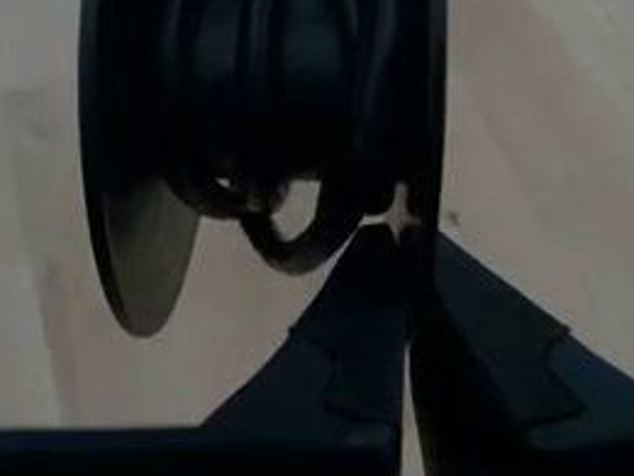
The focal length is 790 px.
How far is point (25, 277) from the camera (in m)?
0.278
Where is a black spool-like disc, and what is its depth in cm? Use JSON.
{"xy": [147, 238], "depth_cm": 10.9}
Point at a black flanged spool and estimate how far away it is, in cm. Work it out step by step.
Position in the image: (262, 54)
Endpoints: (81, 69), (445, 69)
Size in the image = 445 − 81 = 364 px
Actual size ≈ 4.4 cm
Depth = focal length × actual size ÷ size in the image = 790 × 4.4 ÷ 364 = 9.5 cm
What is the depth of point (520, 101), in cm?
30.7
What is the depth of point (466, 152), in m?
0.296
